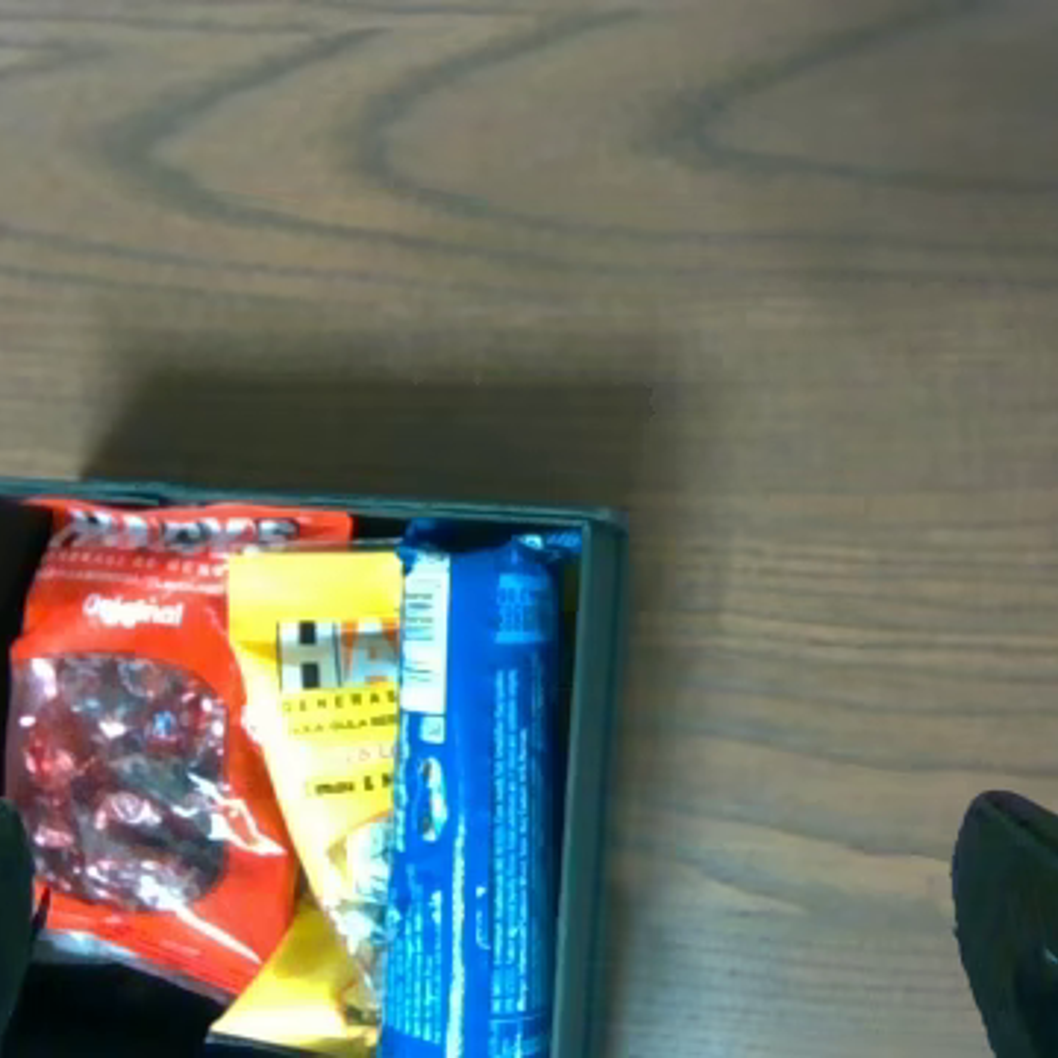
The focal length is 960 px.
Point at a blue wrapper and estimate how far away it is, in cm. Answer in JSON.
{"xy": [477, 841], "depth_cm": 23.4}
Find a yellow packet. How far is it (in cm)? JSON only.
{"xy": [315, 601], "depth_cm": 27.7}
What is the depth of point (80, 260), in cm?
34.9
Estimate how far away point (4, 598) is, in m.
0.302
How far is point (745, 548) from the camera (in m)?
0.298
